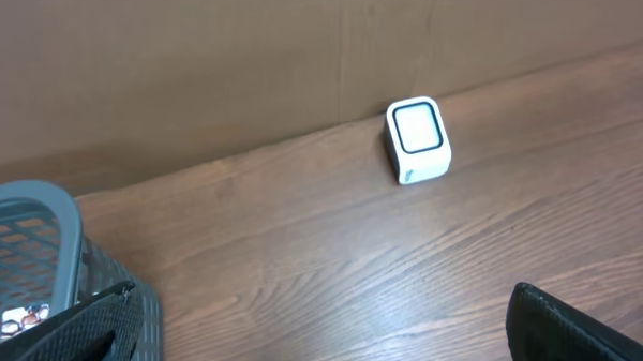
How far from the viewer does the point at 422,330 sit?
1.663 feet

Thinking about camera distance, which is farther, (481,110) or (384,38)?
(481,110)

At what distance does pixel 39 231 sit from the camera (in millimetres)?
368

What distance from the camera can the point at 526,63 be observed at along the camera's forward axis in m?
0.689

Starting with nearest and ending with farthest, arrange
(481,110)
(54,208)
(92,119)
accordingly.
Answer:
(54,208) → (92,119) → (481,110)

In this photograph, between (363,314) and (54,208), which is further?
(363,314)

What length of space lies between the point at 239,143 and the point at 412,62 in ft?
1.123

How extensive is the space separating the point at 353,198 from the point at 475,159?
0.236 metres

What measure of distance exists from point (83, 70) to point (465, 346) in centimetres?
64.1

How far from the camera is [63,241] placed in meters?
0.293

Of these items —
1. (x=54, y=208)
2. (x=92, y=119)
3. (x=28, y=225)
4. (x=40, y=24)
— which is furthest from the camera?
(x=92, y=119)

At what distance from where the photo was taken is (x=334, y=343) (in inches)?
19.87

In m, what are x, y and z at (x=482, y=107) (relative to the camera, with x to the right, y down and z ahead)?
(0.318, -0.144, 0.684)

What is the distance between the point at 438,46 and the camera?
586 millimetres

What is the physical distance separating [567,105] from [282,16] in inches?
22.82

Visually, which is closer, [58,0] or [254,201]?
[58,0]

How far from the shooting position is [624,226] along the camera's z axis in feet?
1.842

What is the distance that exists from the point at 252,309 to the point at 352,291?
0.155m

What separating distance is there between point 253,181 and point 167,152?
6.38 inches

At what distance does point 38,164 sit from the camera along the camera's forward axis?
22.01 inches

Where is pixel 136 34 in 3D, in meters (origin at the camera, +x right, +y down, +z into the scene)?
(-0.229, -0.180, 0.424)

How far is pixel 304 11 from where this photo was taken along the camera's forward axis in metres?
0.459

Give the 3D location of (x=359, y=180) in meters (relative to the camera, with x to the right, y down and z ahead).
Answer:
(0.068, 0.000, 0.624)
